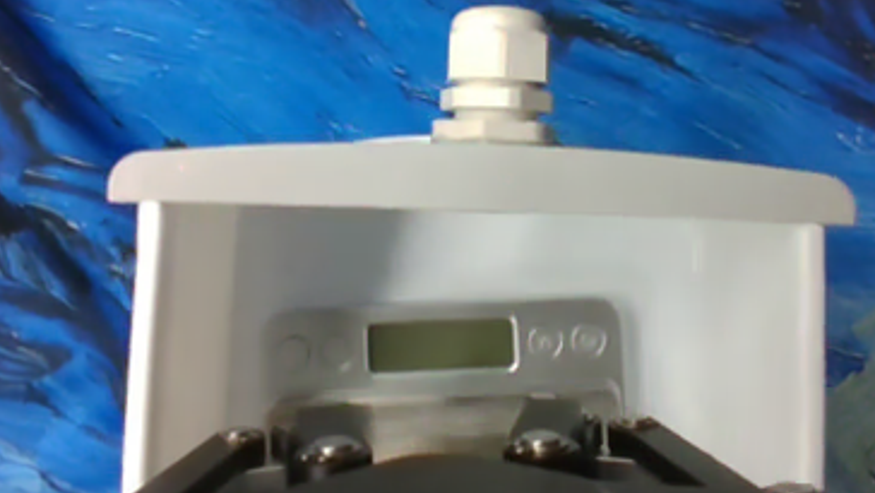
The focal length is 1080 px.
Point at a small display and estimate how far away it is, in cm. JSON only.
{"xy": [431, 345], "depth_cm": 31.2}
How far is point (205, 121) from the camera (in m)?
0.429
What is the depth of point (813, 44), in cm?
43.7
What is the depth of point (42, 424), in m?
0.421
